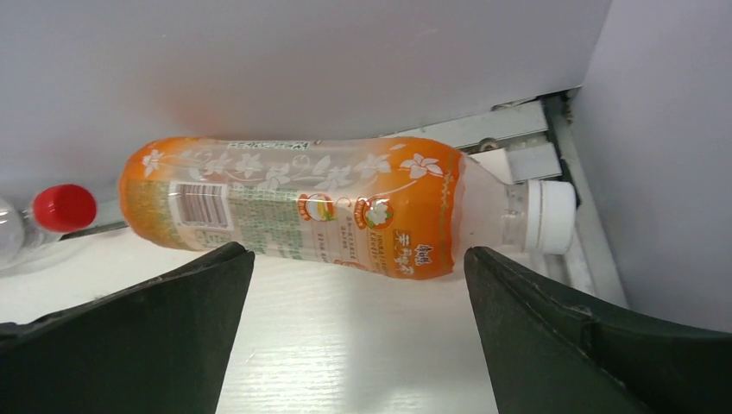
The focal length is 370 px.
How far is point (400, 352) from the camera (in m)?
0.186
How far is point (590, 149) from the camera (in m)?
0.194
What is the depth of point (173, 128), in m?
0.228
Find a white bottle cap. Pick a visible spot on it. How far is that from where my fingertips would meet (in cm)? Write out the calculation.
Where the fingertips would meet: pixel (356, 251), depth ≈ 14.9 cm
White bottle cap: pixel (552, 198), depth ≈ 14.4 cm
Ahead = object depth - fingertip depth = 14.4 - 14.9 = -0.5 cm
Right of the fingertips ≈ 7.6 cm
Down from the fingertips ≈ -2.1 cm
Total distance = √(ahead² + right² + down²) = √((-0.5)² + 7.6² + (-2.1)²) = 7.9 cm
